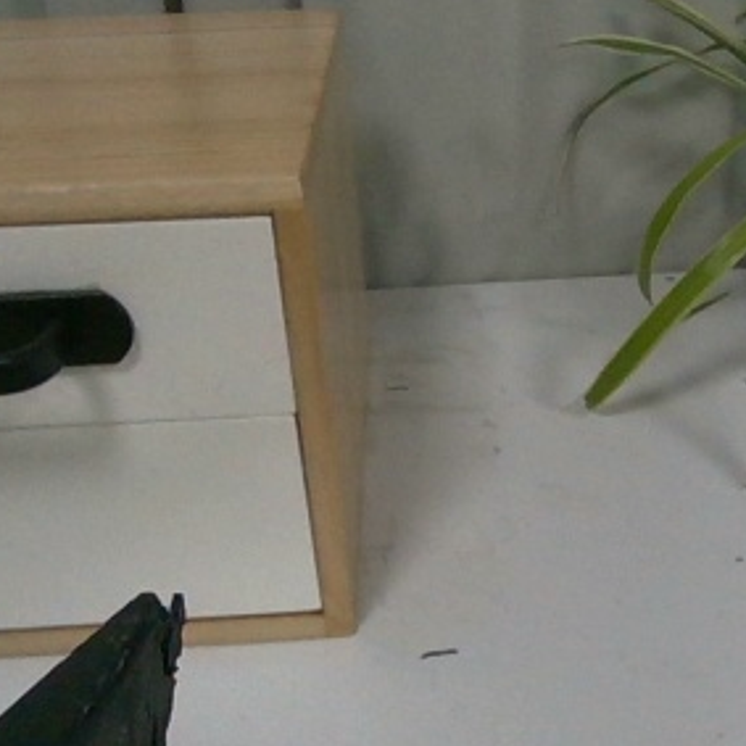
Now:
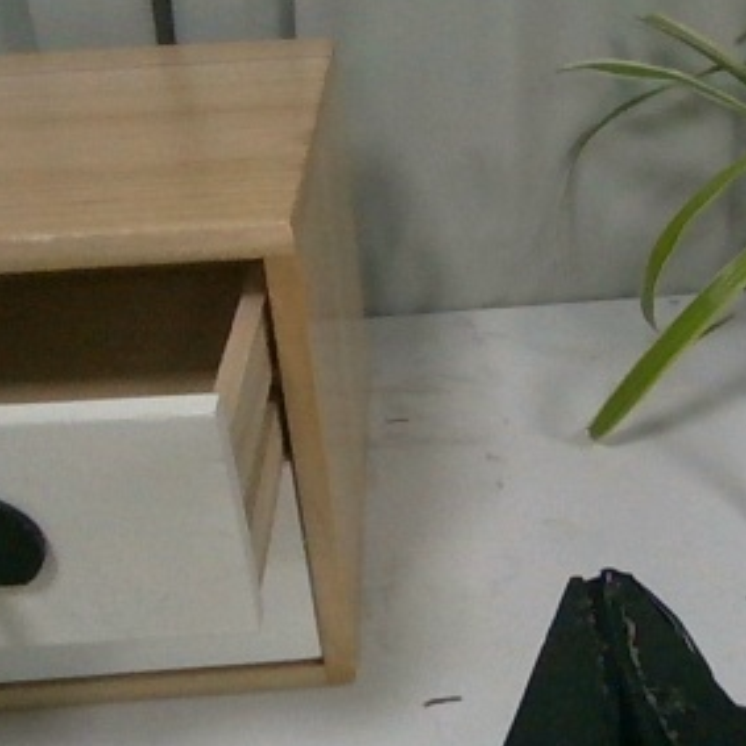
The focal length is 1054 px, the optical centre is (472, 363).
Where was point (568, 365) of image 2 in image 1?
[565, 337]
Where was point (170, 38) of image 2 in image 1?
[178, 7]
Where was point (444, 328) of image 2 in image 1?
[443, 300]
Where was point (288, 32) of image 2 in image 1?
[295, 3]
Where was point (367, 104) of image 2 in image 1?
[371, 76]
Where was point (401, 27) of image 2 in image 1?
[406, 0]
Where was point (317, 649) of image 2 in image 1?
[317, 601]
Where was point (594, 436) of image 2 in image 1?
[589, 405]
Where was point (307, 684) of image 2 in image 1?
[306, 635]
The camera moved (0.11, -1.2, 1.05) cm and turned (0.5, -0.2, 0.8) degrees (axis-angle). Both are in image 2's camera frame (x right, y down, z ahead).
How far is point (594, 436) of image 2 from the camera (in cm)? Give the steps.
Match in image 1: (589, 405)
Lens distortion: small
Corrected for the turn = (589, 405) rotated by (-0.5, 0.2, -0.8) degrees = (593, 413)
Disparity in y = 413 - 436 = -23 px
Pixels from centre = 413 - 363 = 50 px
Depth = (focal length · move down - pixels from centre · move ahead) / disparity = (1054 · (-1.2) - 50 · 1.05) / (-23) = (-1264.8 - 52.5) / (-23) = -1317.3 / (-23) = 57.3 cm
